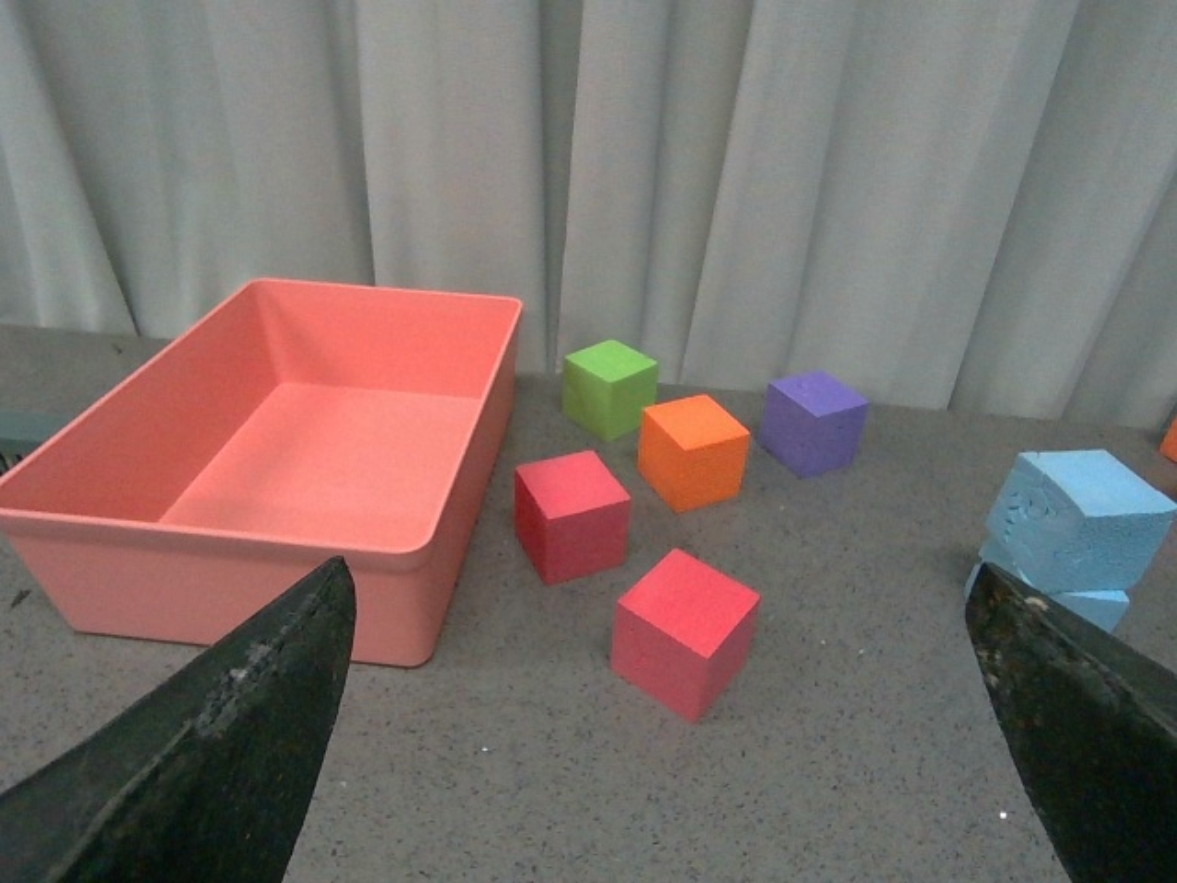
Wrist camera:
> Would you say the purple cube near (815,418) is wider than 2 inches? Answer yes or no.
Yes.
